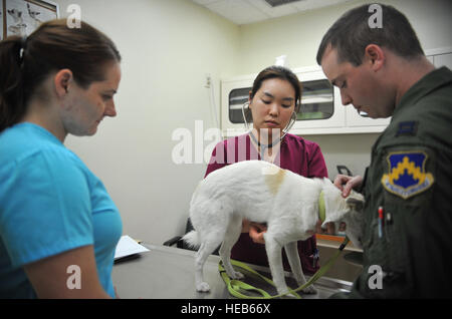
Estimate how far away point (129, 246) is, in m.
1.409
